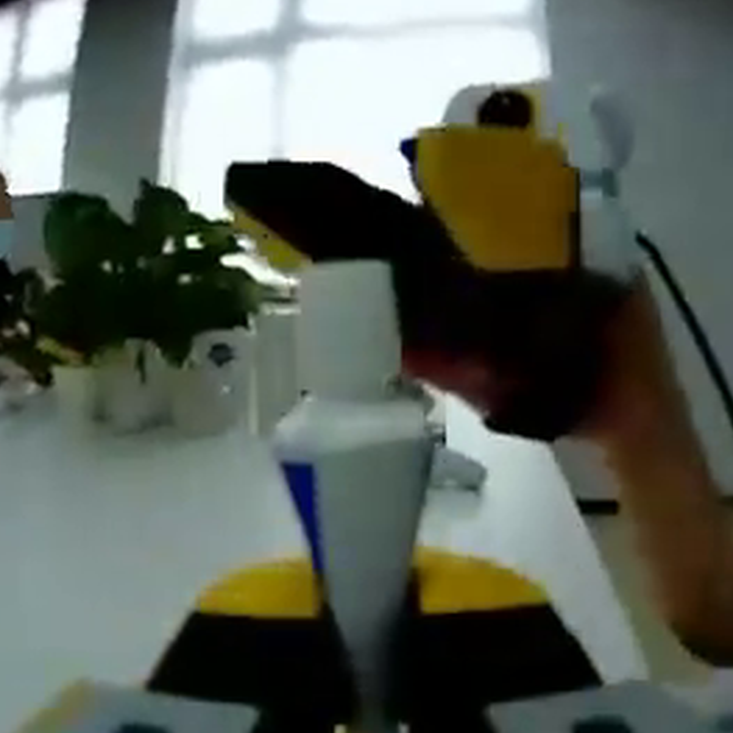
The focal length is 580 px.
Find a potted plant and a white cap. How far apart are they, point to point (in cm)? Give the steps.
Potted plant: pixel (143, 302), depth ≈ 80.0 cm
White cap: pixel (346, 335), depth ≈ 8.4 cm
Gap across the image ≈ 33.0 cm
Depth gap = 80.0 − 8.4 = 71.6 cm
Total distance = √(gap across the image² + depth gap²) = √(33.0² + 71.6²) = 78.8 cm
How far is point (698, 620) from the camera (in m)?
0.246
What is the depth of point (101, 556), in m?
0.390
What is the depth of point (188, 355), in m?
0.809
